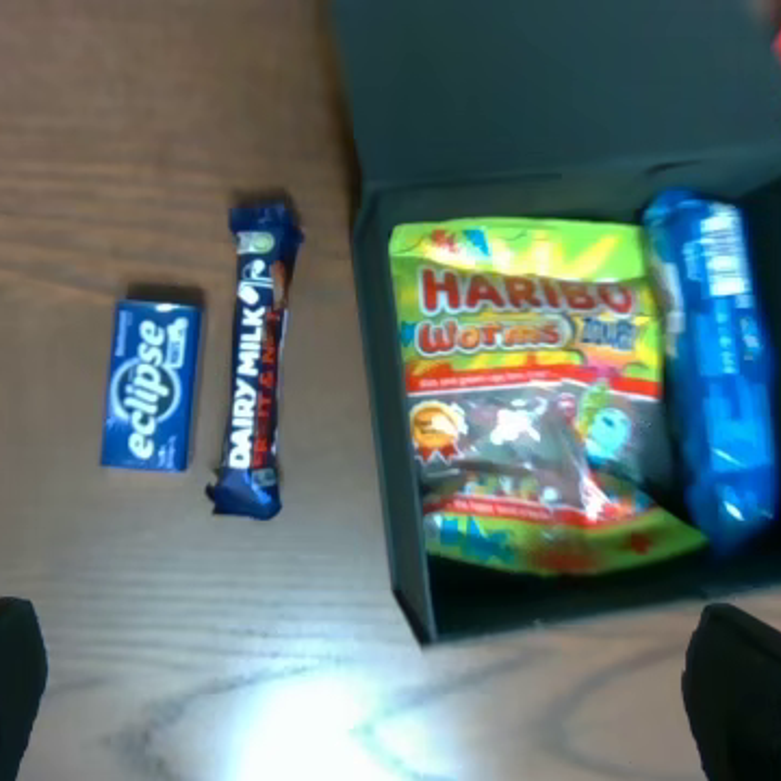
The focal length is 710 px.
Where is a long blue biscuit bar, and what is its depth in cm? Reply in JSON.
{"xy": [717, 339], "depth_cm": 32.4}
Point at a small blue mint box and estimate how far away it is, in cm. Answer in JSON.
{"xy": [148, 415], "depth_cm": 32.1}
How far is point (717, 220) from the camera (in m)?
0.323
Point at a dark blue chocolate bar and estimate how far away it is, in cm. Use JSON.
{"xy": [246, 491], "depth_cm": 32.1}
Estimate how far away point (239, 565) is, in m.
0.347
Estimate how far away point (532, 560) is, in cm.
31.8
